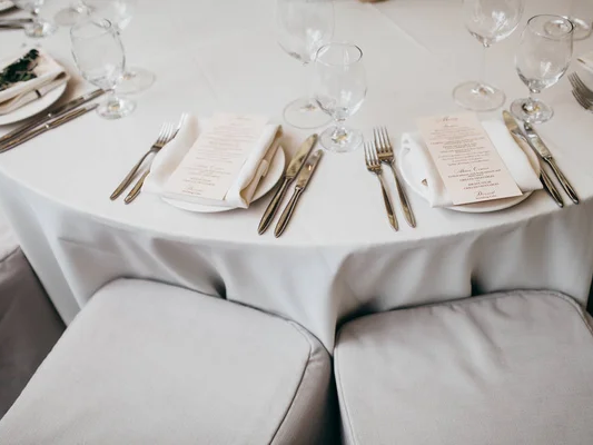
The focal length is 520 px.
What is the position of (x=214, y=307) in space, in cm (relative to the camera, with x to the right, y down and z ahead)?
(-16, 16, 98)

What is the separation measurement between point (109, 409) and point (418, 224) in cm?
59

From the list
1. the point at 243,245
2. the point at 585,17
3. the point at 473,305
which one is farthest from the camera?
the point at 585,17

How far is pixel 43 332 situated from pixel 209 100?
747mm

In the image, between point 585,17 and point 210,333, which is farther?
point 585,17

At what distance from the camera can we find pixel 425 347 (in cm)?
89

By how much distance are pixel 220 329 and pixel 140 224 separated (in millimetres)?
254

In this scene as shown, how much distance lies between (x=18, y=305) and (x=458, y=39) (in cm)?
118

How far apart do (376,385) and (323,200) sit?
0.32 meters

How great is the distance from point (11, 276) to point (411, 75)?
99 cm

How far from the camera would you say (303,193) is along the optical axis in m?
0.84

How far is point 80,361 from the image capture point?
37.6 inches

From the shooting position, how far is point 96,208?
0.86 metres

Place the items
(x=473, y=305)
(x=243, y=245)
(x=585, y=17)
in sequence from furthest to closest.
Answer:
(x=585, y=17)
(x=473, y=305)
(x=243, y=245)

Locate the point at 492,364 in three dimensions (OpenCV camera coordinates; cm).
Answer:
(33, 24, 86)

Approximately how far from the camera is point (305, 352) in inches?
35.7

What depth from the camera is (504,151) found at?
2.76 feet

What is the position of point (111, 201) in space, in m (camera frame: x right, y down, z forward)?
(-0.31, -0.03, 0.87)

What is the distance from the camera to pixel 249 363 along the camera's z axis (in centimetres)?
90

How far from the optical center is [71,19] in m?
1.35

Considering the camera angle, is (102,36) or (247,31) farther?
(247,31)

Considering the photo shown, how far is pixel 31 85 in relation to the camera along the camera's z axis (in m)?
1.08

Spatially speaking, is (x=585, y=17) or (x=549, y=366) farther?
(x=585, y=17)
